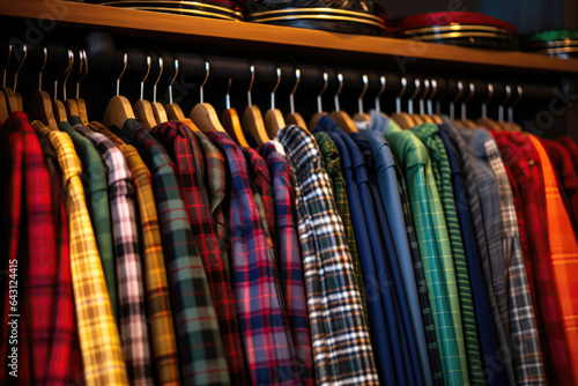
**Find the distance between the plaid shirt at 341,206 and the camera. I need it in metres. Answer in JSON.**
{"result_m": 1.9}

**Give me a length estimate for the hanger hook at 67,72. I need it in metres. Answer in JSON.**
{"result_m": 0.1}

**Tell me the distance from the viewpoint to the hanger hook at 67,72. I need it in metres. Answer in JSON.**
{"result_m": 2.0}

